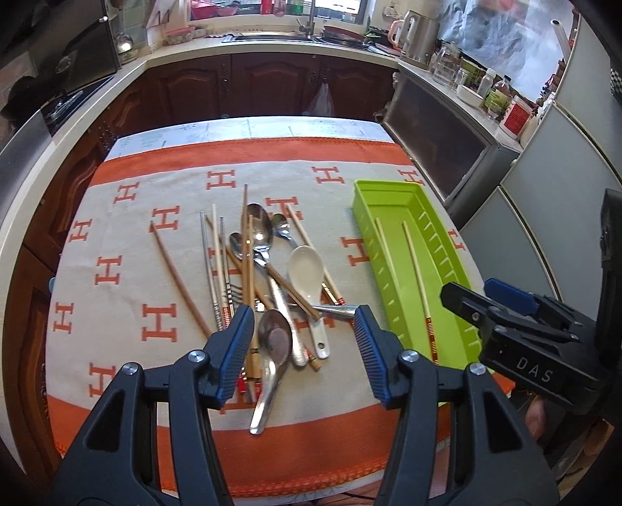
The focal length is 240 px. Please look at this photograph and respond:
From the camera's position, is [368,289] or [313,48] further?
[313,48]

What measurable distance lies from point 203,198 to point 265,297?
0.180 metres

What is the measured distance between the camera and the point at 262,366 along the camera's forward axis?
218 millimetres

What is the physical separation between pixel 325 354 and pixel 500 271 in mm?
643

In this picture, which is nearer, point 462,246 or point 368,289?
point 368,289

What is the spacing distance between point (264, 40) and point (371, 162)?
0.801 meters

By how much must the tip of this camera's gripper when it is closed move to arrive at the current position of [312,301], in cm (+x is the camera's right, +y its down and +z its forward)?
(0.9, 2.9, 12.9)

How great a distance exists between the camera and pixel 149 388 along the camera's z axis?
60mm

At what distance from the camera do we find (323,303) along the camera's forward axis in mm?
266

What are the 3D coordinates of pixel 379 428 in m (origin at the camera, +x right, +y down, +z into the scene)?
(0.079, 0.196, 0.188)

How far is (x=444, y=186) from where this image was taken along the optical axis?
740mm

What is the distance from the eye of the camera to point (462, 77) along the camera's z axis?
0.648 metres

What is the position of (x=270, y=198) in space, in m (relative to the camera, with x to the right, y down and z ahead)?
(-0.050, -0.066, 0.343)

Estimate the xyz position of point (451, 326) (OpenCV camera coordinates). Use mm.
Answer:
(195, 110, 261)

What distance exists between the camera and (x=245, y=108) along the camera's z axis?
2.935ft

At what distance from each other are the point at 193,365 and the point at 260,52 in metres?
1.010

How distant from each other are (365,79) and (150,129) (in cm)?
96.5

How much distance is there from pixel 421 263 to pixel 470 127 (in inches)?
23.54

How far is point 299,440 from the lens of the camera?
0.177 metres

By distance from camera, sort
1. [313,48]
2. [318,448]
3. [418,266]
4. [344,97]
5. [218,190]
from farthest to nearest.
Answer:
[344,97], [313,48], [218,190], [418,266], [318,448]

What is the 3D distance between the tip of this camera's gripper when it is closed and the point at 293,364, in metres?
0.129

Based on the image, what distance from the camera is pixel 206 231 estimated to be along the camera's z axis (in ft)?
0.977

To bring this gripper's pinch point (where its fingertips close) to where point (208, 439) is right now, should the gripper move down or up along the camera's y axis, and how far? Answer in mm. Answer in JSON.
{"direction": "down", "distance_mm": 18}

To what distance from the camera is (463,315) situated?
0.120 meters

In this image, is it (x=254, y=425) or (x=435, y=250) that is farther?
(x=435, y=250)

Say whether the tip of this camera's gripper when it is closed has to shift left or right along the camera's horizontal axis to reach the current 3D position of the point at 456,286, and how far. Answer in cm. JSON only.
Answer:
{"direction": "right", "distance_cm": 10.0}

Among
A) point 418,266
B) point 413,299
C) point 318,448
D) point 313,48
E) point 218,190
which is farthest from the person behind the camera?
point 313,48
